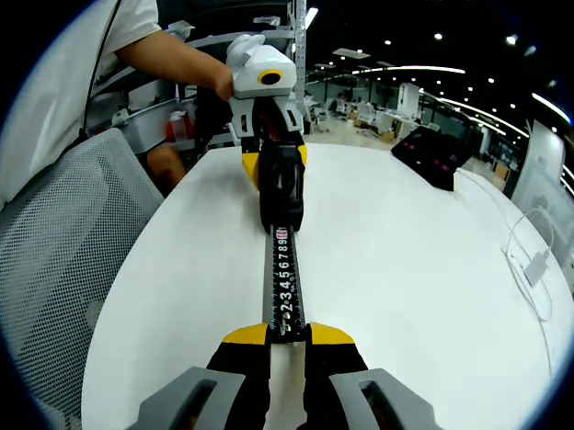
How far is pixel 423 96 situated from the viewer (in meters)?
3.646

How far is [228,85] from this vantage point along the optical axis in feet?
0.782

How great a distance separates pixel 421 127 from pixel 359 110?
174.78 inches

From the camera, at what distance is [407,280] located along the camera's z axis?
156mm

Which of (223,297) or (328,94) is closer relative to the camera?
(223,297)

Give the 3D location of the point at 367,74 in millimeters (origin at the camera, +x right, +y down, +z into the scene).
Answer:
(2276, -4092, 4185)

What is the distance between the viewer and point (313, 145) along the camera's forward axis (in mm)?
499

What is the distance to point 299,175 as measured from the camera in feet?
0.614

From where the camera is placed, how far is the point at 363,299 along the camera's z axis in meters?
0.143

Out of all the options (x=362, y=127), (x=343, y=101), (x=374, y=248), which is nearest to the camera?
(x=374, y=248)

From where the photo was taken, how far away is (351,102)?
4489mm

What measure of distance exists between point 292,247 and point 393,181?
0.912 ft

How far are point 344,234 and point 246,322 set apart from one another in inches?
5.46

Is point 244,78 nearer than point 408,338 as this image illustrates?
No

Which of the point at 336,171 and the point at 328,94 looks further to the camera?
the point at 328,94

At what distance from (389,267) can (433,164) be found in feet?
1.169

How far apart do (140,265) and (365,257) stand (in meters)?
0.240

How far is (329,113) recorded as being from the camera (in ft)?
15.052

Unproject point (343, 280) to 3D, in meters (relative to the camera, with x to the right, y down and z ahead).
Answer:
(0.050, 0.057, 0.160)

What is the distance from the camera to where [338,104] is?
15.182 ft

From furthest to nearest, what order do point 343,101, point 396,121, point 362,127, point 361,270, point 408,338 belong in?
point 343,101 > point 362,127 > point 396,121 > point 361,270 > point 408,338

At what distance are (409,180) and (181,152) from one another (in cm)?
108.9

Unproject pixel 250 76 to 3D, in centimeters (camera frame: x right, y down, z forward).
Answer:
(-4.1, -15.7, 17.7)
